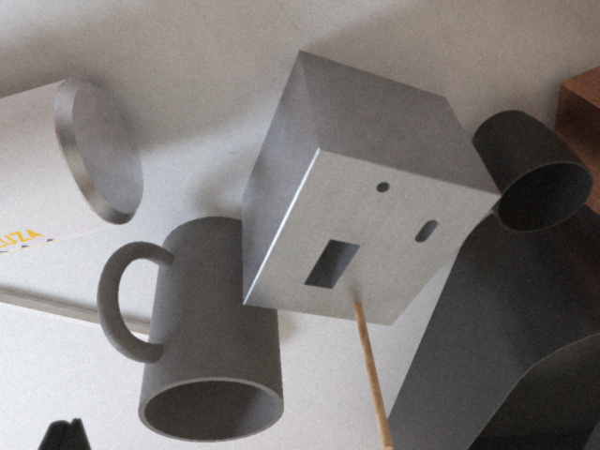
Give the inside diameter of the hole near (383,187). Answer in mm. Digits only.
5
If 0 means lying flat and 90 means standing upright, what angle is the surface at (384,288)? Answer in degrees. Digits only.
0
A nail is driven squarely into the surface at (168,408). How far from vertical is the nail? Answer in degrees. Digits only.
90
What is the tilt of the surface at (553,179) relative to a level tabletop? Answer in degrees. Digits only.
85
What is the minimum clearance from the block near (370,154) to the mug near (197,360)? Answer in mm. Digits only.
17
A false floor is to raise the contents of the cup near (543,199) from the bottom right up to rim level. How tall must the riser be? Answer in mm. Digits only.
48
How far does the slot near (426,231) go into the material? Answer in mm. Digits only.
7
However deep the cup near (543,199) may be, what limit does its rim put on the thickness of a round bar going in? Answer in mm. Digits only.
44
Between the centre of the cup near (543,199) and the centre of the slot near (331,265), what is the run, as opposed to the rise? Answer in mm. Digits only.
107
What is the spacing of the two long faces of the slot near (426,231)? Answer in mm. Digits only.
6
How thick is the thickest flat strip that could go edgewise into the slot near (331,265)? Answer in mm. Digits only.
15
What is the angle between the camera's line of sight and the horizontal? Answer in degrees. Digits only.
45
